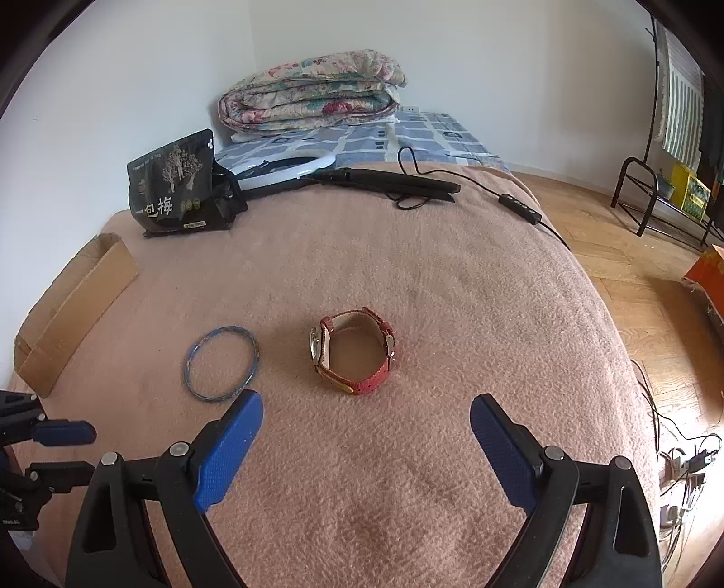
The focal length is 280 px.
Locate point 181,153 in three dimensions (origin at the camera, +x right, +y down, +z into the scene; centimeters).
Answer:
(-26.5, -23.3, 28.9)

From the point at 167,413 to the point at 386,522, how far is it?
178 millimetres

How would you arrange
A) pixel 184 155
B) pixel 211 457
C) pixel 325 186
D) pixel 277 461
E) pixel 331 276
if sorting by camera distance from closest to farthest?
pixel 211 457 < pixel 277 461 < pixel 331 276 < pixel 184 155 < pixel 325 186

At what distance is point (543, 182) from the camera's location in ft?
4.105

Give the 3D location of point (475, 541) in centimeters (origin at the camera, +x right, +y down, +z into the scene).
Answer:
(6.2, 12.6, 10.6)

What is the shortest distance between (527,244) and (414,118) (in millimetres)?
1054

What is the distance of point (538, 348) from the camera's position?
7.34 inches

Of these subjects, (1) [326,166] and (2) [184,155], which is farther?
(1) [326,166]

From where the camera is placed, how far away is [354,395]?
0.178 meters

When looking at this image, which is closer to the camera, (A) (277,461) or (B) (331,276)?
(A) (277,461)

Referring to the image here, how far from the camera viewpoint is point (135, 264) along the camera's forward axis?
300 millimetres

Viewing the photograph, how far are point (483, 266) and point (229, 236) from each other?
1.034 ft

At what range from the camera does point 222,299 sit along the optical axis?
0.823 ft

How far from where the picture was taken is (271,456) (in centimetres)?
15.1

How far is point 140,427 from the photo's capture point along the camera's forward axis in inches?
6.29

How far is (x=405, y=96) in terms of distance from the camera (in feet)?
3.676

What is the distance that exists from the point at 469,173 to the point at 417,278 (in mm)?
310
